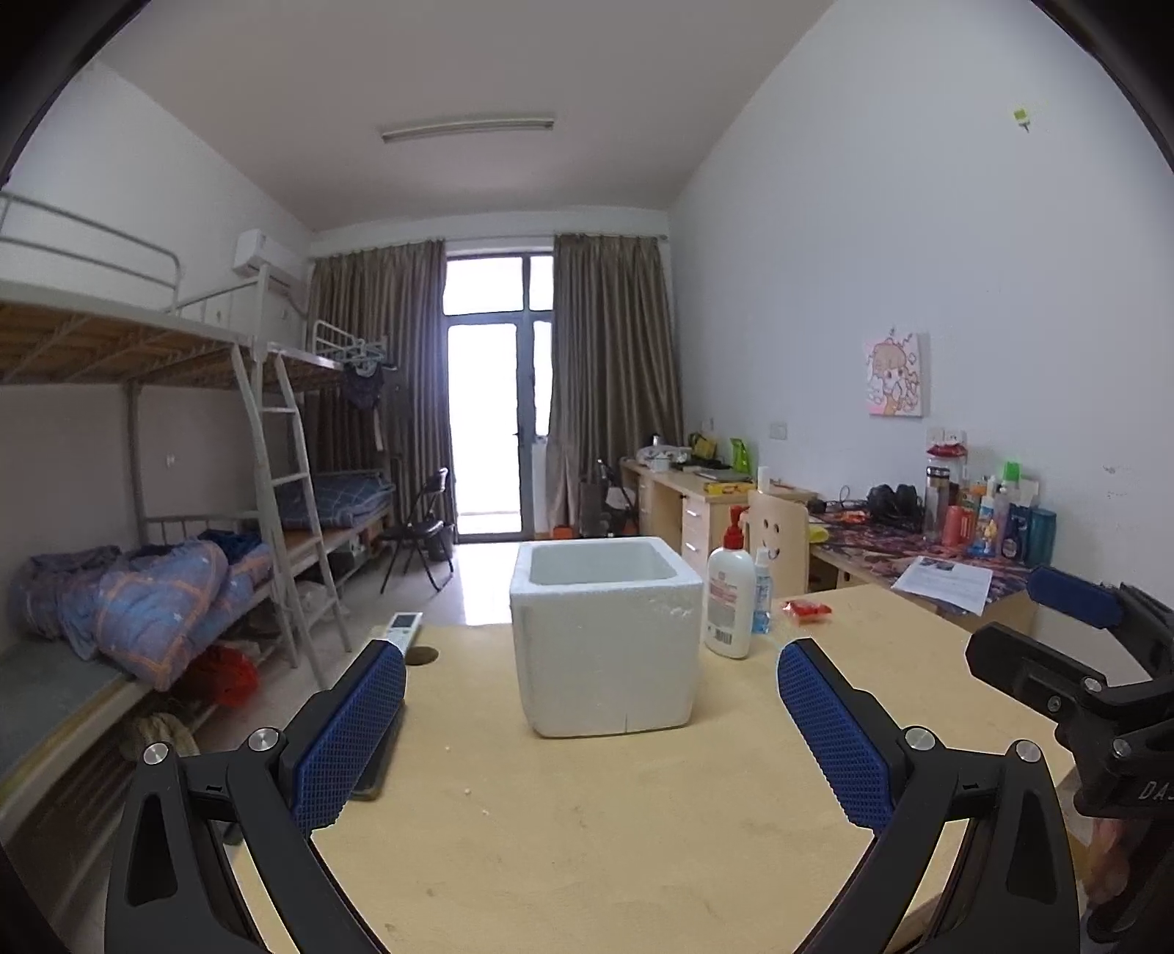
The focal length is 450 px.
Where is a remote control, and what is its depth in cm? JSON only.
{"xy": [398, 627], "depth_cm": 60.6}
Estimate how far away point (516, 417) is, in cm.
387.4
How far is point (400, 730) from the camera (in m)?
0.405
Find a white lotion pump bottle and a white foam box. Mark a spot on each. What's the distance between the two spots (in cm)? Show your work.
White lotion pump bottle: at (730, 593), depth ≈ 54.2 cm
White foam box: at (605, 631), depth ≈ 38.8 cm
Gap across the image ≈ 16.2 cm
Depth gap = 54.2 - 38.8 = 15.4 cm
Total distance = √(gap across the image² + depth gap²) = √(16.2² + 15.4²) = 22.4 cm
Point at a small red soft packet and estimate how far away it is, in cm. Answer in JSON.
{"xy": [806, 610], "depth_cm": 64.0}
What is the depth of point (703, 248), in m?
2.924
